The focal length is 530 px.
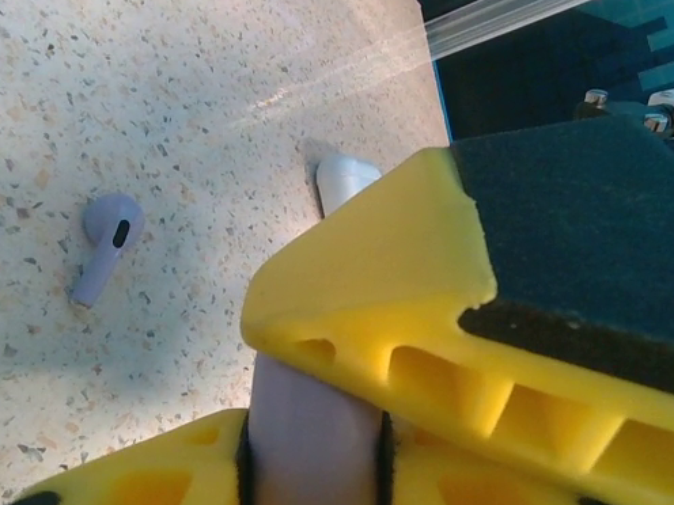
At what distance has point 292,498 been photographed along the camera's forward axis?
71mm

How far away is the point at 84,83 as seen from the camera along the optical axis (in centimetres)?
14.8

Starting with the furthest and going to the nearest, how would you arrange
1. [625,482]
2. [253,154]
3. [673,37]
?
[673,37] > [253,154] > [625,482]

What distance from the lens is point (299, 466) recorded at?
0.071 m

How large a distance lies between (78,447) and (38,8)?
0.117 meters

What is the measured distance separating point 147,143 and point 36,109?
3.9 cm

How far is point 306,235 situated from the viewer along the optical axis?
8.0 centimetres

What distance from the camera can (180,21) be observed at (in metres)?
0.198

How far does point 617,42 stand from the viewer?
2.095ft

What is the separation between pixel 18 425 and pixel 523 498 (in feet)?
0.338

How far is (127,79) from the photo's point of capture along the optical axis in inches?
6.48

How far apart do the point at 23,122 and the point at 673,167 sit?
0.450ft

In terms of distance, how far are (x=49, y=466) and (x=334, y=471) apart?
0.263 ft

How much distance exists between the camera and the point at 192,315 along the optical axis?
0.169m

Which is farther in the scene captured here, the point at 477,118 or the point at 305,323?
the point at 477,118

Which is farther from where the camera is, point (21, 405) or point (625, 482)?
point (21, 405)

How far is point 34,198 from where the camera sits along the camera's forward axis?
126mm

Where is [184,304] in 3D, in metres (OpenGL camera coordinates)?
(-0.049, -0.017, -0.166)

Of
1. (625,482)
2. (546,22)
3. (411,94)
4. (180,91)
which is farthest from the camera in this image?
(546,22)

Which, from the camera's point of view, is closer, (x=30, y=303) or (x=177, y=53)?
(x=30, y=303)

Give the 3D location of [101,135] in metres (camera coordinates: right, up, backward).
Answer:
(-0.069, 0.034, -0.150)

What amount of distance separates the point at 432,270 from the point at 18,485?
10.4cm

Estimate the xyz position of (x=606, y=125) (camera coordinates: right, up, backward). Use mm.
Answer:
(42, 20, -83)
